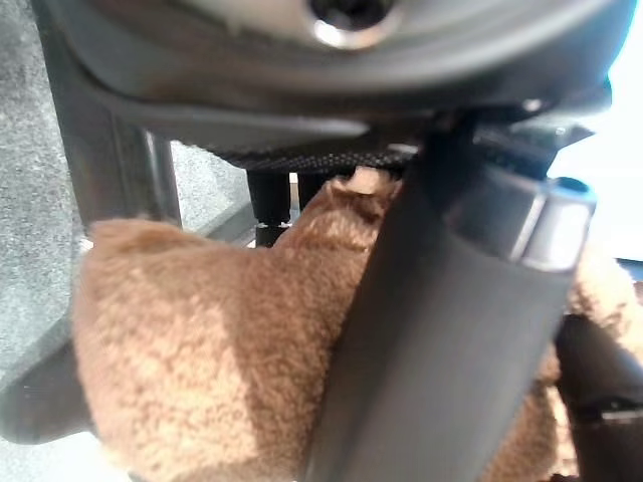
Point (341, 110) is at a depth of 0.057 meters.
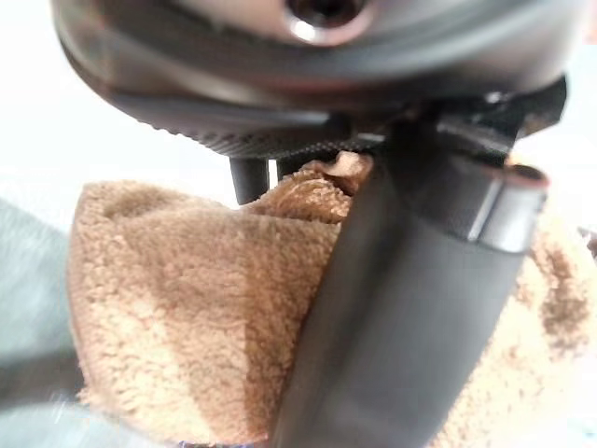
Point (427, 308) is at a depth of 0.061 meters.
